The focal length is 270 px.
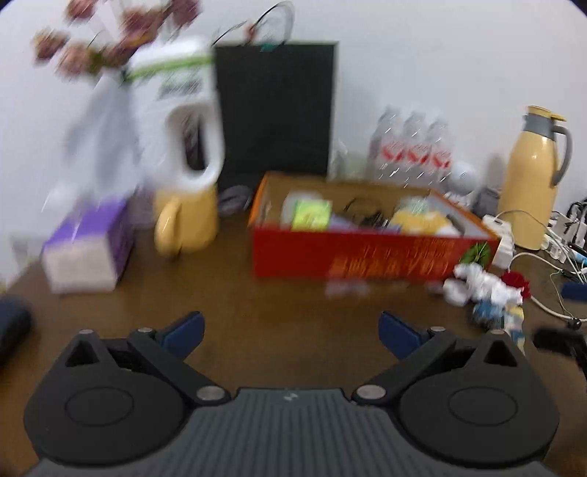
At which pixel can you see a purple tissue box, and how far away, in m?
(88, 252), 0.243 m

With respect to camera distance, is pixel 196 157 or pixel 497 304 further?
pixel 196 157

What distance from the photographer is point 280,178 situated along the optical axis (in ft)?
1.569

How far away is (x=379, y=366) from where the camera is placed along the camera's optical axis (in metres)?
0.208

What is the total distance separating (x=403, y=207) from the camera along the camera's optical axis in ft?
1.537

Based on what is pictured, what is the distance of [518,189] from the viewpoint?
42.4cm

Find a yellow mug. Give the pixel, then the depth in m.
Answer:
[183,228], 0.350 m

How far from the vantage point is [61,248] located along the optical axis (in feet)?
0.746

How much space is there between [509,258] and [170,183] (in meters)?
0.534

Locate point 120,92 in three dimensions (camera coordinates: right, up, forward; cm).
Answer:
(-42.2, 37.6, 49.9)

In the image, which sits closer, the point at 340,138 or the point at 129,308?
the point at 129,308

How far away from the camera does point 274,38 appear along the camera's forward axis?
1.524 feet

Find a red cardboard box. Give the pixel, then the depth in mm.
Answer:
(367, 257), 296 mm

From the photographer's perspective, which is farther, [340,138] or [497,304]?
[340,138]

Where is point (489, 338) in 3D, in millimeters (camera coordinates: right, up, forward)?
(71, -33, 75)

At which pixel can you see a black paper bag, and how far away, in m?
(275,109), 0.448 m

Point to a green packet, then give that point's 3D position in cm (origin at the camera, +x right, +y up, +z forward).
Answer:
(312, 214), at (2.8, 4.2, 37.7)

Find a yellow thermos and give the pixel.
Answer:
[535, 182]

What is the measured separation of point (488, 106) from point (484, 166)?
0.547ft

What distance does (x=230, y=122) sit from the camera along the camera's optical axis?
45.9cm

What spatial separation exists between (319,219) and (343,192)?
14.6 centimetres

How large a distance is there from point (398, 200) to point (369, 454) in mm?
505

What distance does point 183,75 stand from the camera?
0.269 meters
